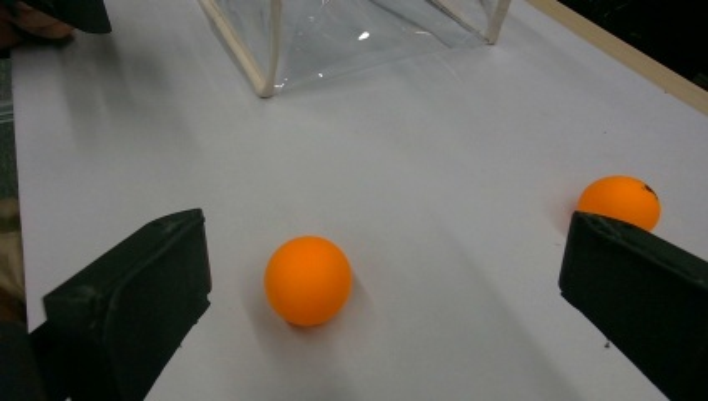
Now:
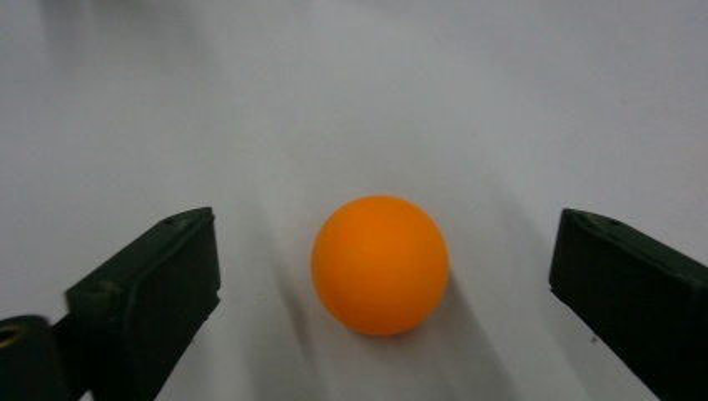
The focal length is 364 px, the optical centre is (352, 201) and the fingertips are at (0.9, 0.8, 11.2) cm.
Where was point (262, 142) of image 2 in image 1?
[230, 204]
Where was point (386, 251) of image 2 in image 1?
[309, 268]
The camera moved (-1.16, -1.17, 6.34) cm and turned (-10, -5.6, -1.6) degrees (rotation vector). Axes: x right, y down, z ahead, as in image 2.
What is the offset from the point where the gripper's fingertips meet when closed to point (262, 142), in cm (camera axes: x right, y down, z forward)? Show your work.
In image 1: (230, 204)
Lens distortion: small
Without the rotation = (230, 204) rotated by (10, 5.6, 1.6) degrees = (268, 138)
Disparity in x = 268 - 262 = 6 px, too small to triangulate
Estimated depth ≈ 14.6 cm
Right of the camera = (x - centre x) × depth / focal length = (262 - 352) × 14.6 / 364 = -3.6 cm
Down from the camera = (y - centre y) × depth / focal length = (142 - 201) × 14.6 / 364 = -2.4 cm
Offset = (right, down, depth) - fingertips = (-3.6, -2.4, 14.6) - (0.9, 0.8, 11.2) = (-4.5, -3.2, 3.4) cm
Between the fingers? no
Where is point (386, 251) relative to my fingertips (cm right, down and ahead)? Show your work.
In image 1: (309, 268)
Lens distortion: small
Without the rotation = (309, 268) rotated by (10, 5.6, 1.6) degrees = (344, 203)
Disparity in y = 203 - 251 = -48 px
Pixels from centre = 203 - 201 = 2 px
Depth = (focal length × move down - pixels from centre × move ahead) / disparity = (364 × (-1.17) - 2 × 6.34) / (-48) = (-425.88 - 12.68) / (-48) = -438.56 / (-48) = 9.1 cm
Right of the camera = (x - centre x) × depth / focal length = (386 - 352) × 9.1 / 364 = 0.8 cm
Down from the camera = (y - centre y) × depth / focal length = (251 - 201) × 9.1 / 364 = 1.2 cm
Offset = (right, down, depth) - fingertips = (0.8, 1.2, 9.1) - (0.9, 0.8, 11.2) = (-0.1, 0.4, -2.1) cm
Between the fingers? yes
